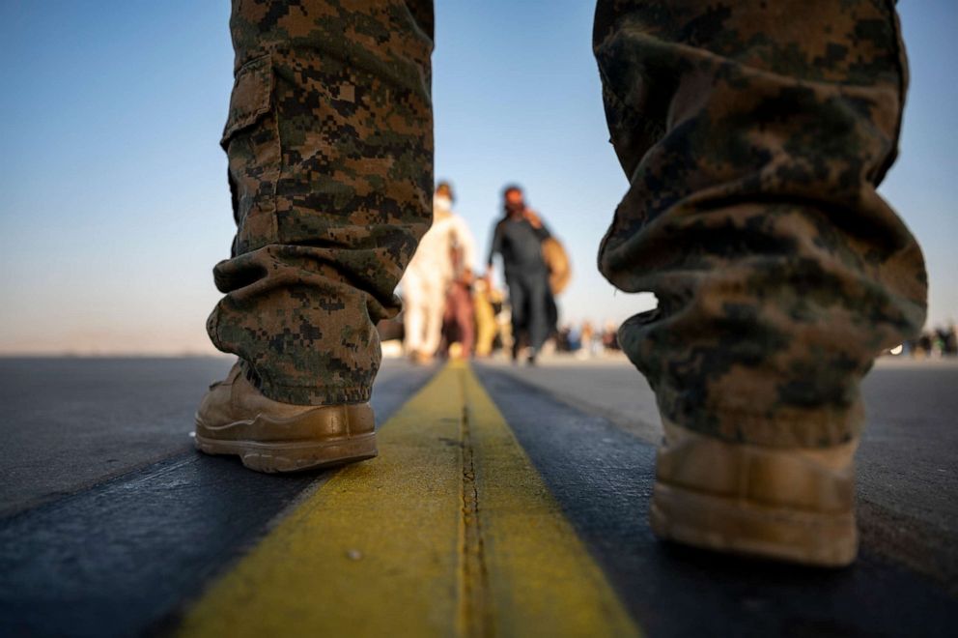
Q: depth of the point at (792, 53)
A: around 58.5 centimeters
Q: depth of the cargo pocket at (253, 156)
A: around 74.6 centimeters
Q: depth of the point at (818, 455)
A: around 57.2 centimeters
Q: depth of the point at (286, 291)
A: around 72.9 centimeters
Q: depth of the point at (262, 185)
A: around 73.5 centimeters
Q: Not the pixel distance, the real one: how far is the point at (792, 53) from the cargo pocket at (253, 156)?
A: around 51.0 centimeters
Q: How far would I have to move to get from the point at (818, 455) to the point at (262, 185) in a straight line?
A: around 56.5 centimeters
